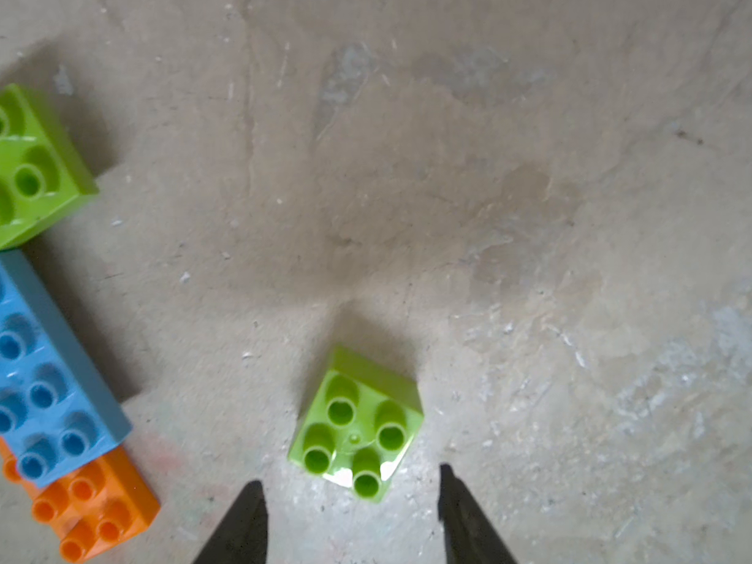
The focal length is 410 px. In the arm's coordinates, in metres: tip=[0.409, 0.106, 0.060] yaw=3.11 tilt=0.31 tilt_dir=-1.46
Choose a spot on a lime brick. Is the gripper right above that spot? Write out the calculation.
Lime brick: pixel (363, 419)
Going straight down, the gripper lands at: (357, 436)
Error right in the picture ≈ 0.002 m
Error up in the picture ≈ 0.005 m
Picture right, in the arm's axes = (cos(yaw), sin(yaw)) = (cos(3.11), sin(3.11)) = (-1.000, 0.032)
Picture up, in the arm's axes = (-sin(yaw), cos(yaw)) = (-0.032, -1.000)
Move = error right · picture right + error up · picture up = 0.002 · (-1.000, 0.032) + 0.005 · (-0.032, -1.000) = (-0.002, -0.005) m
Target = tip + move = (0.409, 0.106) + (-0.002, -0.005) = (0.407, 0.101) m
Distance to move = √((-0.002)² + (-0.005)²) = 0.005 m
Lined up (within 0.02 m)? 0.005 < 0.02, so yes
